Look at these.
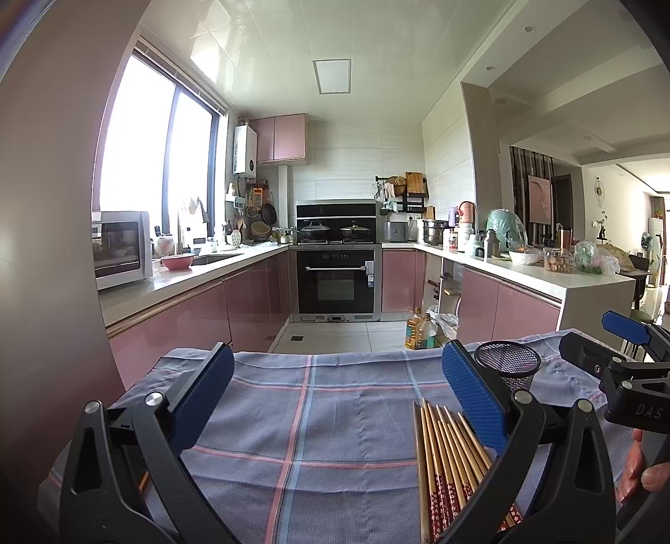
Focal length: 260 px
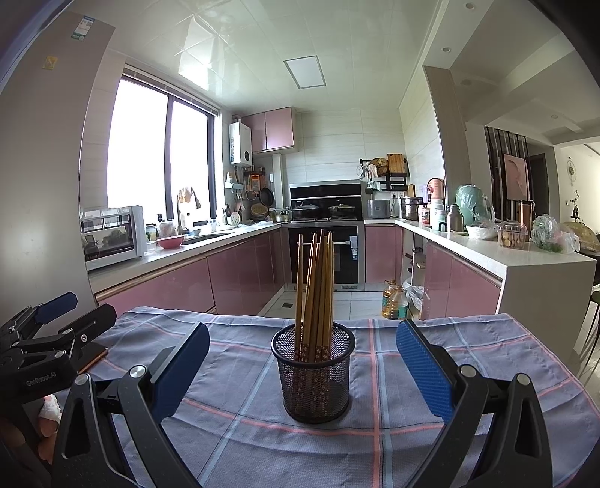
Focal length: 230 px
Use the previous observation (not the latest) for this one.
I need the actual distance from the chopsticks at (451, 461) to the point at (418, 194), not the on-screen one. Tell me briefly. approx 3.02 m
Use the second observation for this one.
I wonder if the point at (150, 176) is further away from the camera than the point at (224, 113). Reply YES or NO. NO.
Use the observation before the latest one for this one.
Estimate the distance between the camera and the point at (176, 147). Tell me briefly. I'd estimate 1.57 m.
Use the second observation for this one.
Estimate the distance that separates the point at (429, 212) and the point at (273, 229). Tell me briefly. Around 1.51 m.
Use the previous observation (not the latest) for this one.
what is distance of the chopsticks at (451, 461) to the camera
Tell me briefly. I'd estimate 0.20 m.
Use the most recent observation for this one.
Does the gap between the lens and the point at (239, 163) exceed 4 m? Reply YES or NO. NO.
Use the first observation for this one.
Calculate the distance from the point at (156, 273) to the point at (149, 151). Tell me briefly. 1.01 m
